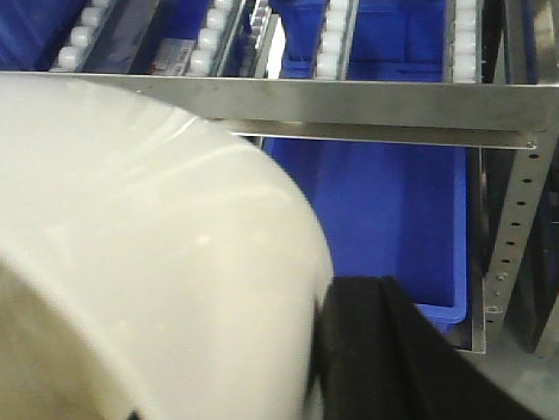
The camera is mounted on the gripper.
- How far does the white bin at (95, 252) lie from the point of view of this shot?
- about 7.6 centimeters
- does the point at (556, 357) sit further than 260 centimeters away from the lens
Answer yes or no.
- no
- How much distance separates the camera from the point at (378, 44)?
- about 101.5 centimeters
